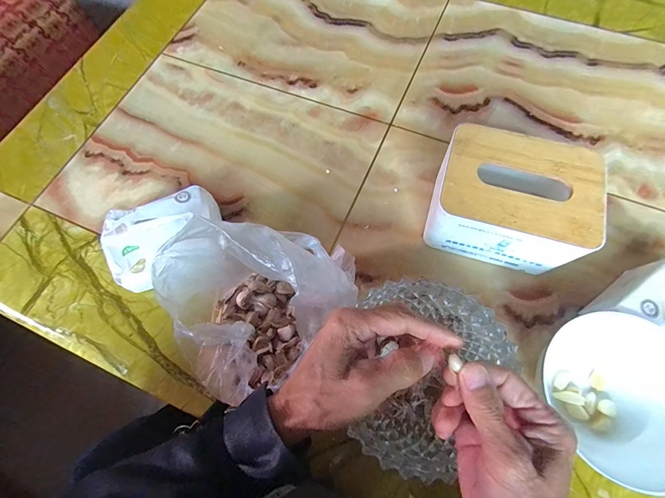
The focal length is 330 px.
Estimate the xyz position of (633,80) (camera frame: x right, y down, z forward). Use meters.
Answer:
(0.459, -0.258, 0.501)

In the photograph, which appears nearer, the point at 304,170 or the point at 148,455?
the point at 148,455

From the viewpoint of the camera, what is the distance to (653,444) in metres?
0.290

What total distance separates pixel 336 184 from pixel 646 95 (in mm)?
484

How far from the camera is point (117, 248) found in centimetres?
35.4

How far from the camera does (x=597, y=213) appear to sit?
0.320 m

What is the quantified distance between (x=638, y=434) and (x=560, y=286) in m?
0.152

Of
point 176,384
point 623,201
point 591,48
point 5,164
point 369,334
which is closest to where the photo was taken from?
point 369,334

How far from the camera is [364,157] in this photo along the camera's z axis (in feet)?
1.522

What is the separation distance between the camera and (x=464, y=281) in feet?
1.298

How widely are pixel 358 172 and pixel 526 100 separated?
0.289 metres

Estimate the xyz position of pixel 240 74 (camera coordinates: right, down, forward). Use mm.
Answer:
(-150, -285, 535)

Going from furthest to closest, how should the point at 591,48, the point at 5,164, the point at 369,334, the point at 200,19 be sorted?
the point at 200,19 → the point at 591,48 → the point at 5,164 → the point at 369,334

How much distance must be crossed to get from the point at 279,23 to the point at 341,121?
24.7 centimetres

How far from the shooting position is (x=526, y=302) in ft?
1.256

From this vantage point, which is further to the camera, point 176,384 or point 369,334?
point 176,384

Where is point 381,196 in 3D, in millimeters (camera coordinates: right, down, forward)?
(66, -70, 440)

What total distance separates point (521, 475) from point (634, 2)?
2.567 ft

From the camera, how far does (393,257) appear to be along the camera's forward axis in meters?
0.409

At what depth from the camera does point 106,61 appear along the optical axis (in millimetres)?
552

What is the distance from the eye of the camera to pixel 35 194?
1.529 ft

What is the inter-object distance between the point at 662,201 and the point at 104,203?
2.428ft

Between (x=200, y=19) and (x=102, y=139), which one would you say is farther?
(x=200, y=19)
